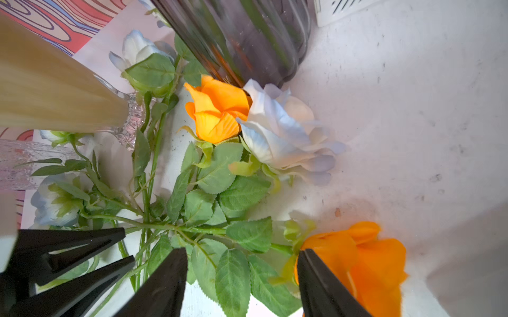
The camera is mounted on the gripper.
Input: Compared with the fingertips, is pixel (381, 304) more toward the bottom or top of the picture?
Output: Bottom
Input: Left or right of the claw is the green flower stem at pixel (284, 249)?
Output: Right
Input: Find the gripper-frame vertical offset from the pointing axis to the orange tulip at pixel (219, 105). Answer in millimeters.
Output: Up by 57 mm
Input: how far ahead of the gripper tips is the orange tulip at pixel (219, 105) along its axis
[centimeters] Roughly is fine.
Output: 10 cm
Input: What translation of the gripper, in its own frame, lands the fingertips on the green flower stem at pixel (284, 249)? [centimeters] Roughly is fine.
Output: Right by 3 cm / down by 4 cm / forward by 4 cm
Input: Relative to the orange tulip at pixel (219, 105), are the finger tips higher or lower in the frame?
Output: Lower
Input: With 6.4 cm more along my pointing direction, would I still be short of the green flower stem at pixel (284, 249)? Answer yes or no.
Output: No
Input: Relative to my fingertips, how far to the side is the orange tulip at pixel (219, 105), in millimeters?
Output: Left by 24 mm
